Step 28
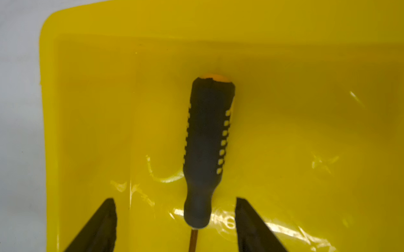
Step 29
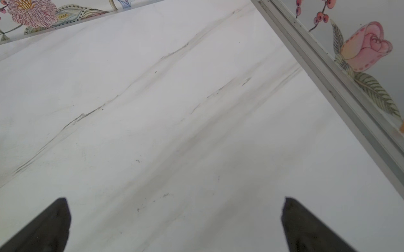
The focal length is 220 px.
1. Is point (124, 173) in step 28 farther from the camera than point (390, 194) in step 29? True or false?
false
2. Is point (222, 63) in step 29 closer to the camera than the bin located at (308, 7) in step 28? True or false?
false
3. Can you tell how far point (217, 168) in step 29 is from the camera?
~22.8cm
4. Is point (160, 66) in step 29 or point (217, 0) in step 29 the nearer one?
point (160, 66) in step 29
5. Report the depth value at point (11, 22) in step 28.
~17.1cm
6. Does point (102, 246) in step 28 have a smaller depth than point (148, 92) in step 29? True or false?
true
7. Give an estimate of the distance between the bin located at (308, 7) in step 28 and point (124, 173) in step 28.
~14.1cm
